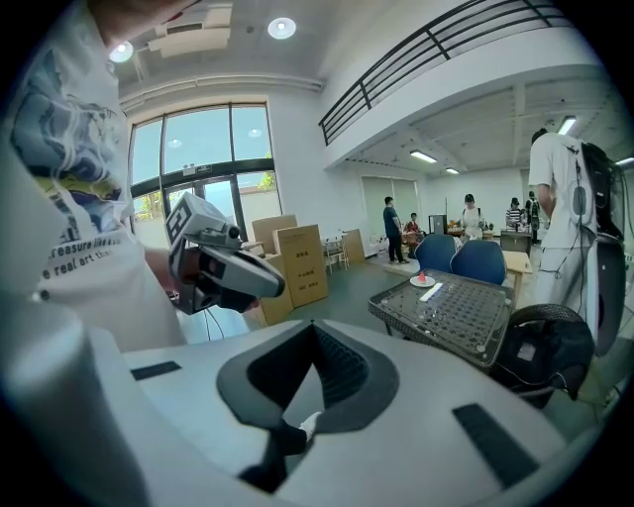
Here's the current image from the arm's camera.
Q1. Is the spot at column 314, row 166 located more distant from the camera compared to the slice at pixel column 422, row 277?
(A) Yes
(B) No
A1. A

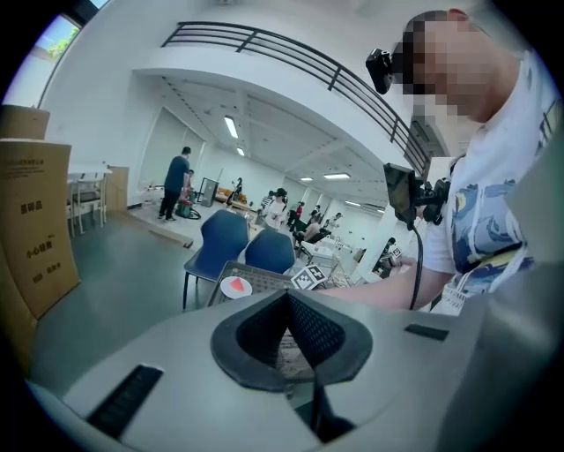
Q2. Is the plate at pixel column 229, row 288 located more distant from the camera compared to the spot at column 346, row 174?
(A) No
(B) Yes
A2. A

